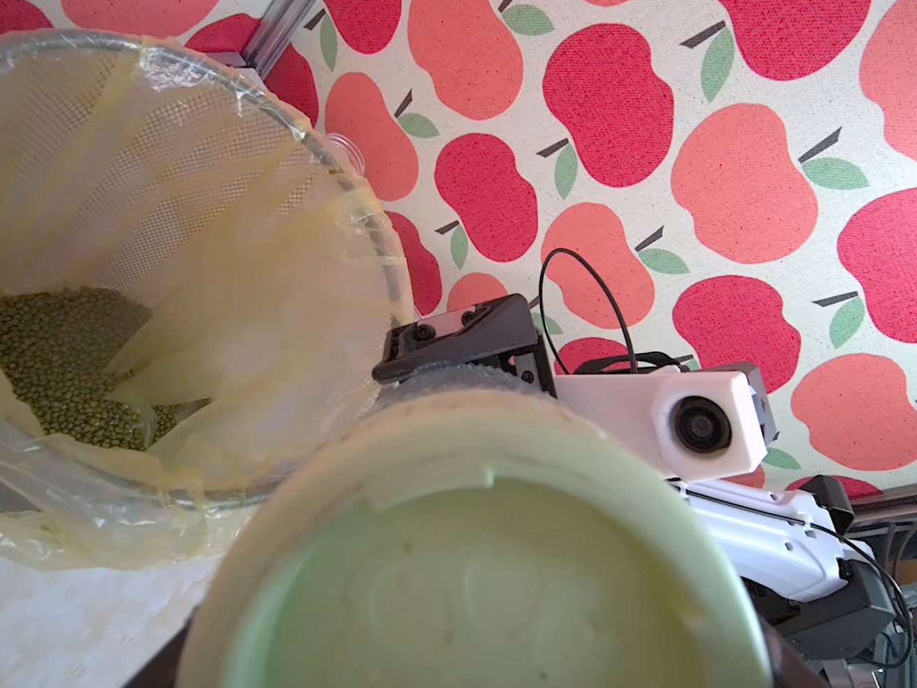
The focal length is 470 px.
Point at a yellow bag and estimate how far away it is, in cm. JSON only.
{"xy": [71, 157], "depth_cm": 26.3}
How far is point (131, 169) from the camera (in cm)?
30.4
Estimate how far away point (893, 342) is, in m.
0.59
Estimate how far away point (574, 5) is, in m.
0.57
